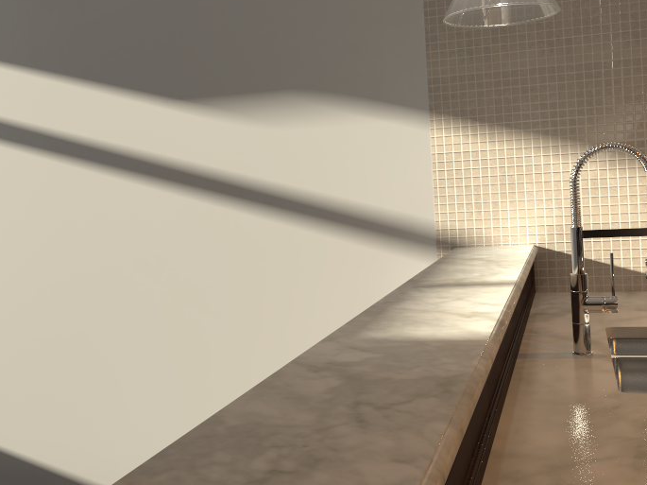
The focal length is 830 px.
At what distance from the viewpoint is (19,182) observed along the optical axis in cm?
385

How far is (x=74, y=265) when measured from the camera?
381 centimetres

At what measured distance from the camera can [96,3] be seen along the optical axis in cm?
366

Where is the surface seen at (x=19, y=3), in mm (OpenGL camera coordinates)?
(-1403, 1102, -3776)

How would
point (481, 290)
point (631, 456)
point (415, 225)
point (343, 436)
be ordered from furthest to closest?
point (415, 225)
point (481, 290)
point (631, 456)
point (343, 436)

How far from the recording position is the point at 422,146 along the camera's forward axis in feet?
10.9

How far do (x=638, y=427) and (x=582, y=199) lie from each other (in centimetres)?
176

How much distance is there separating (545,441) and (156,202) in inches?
99.1

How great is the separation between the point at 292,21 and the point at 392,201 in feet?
2.80

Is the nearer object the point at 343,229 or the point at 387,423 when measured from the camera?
the point at 387,423

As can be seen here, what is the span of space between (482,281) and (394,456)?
1.41m

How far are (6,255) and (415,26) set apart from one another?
2.17 metres

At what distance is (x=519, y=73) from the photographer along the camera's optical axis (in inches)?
125

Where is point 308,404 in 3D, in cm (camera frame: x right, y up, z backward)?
(-2, -21, -109)

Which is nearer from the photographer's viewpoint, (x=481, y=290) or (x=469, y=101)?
(x=481, y=290)

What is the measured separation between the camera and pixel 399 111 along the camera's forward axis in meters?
3.32

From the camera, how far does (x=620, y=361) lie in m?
2.22

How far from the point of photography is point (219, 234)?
141 inches

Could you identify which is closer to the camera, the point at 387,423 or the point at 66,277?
the point at 387,423

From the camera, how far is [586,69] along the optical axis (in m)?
3.11

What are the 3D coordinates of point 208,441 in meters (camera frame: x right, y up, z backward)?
(-0.13, -0.23, -0.95)

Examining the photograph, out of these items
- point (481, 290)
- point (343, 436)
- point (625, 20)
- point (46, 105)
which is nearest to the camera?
point (343, 436)

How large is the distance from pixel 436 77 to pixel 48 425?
239 centimetres
